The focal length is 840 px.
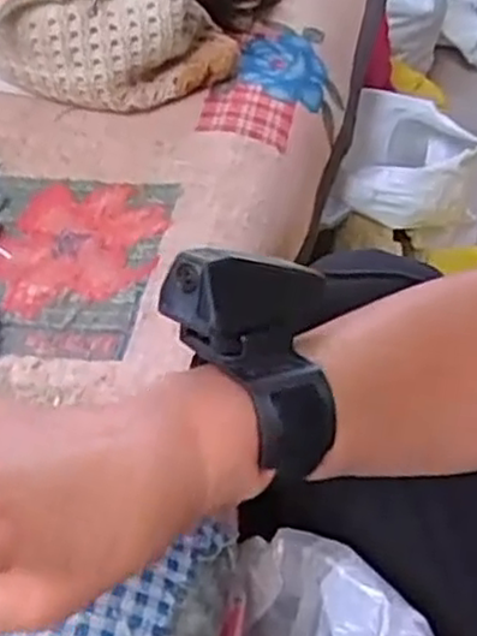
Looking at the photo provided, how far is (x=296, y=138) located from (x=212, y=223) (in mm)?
150

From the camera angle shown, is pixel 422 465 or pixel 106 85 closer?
pixel 422 465

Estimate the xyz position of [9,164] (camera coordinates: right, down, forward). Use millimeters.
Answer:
(-166, -111, 592)

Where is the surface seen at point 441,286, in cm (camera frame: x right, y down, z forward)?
(9.2, -1.5, 38.7)

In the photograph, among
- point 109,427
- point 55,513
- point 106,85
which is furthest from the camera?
point 106,85

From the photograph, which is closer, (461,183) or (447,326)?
(447,326)

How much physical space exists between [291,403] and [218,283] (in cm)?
5.2

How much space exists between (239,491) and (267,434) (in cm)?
2.3

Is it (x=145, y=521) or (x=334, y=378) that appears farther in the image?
(x=334, y=378)

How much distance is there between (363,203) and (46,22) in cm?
39.7

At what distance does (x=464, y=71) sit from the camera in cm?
176.7

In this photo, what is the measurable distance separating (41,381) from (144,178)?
187 millimetres

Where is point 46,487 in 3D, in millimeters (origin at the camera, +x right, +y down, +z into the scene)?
(-61, 53, 269)

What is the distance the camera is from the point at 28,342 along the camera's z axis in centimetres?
46.9

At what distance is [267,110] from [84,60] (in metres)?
0.15

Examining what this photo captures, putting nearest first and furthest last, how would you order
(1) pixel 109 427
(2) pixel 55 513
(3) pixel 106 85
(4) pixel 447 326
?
(2) pixel 55 513, (1) pixel 109 427, (4) pixel 447 326, (3) pixel 106 85

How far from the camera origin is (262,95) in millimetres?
659

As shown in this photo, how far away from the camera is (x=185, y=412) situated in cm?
30.8

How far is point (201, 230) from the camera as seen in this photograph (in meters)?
0.53

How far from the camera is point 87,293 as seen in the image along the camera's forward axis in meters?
0.49

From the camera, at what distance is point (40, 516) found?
10.46 inches

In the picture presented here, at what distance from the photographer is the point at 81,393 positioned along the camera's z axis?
440 mm

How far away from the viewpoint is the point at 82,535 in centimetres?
27.6
